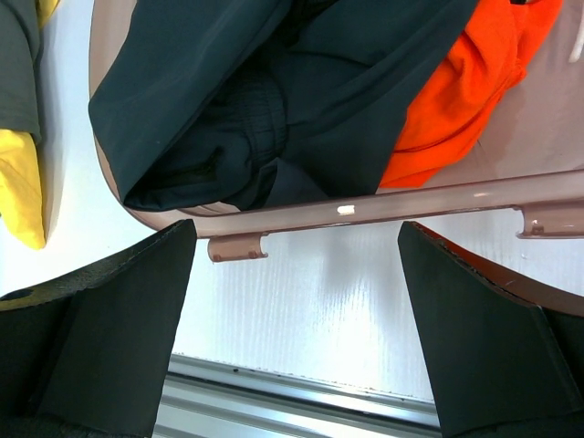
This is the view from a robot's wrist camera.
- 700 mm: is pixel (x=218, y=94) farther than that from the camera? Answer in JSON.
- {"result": false}
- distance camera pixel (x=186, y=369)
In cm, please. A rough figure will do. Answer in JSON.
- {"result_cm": 40}
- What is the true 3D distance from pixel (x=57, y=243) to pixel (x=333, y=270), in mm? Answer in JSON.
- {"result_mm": 343}
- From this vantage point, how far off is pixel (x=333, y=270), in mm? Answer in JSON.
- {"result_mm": 343}
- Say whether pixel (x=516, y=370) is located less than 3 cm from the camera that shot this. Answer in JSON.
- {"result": false}
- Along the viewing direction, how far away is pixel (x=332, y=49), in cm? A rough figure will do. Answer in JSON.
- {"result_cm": 27}
